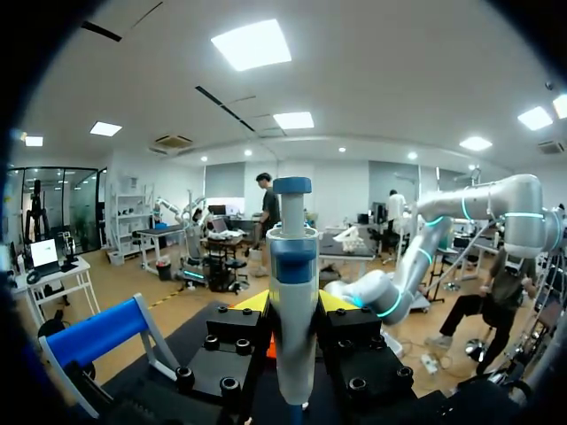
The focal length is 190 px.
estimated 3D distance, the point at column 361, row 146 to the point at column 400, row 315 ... 408 centimetres
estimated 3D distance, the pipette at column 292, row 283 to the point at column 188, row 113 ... 319 centimetres
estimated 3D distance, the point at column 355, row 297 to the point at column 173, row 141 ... 438 centimetres
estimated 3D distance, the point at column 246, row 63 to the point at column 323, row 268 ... 273 centimetres
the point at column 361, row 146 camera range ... 379 centimetres
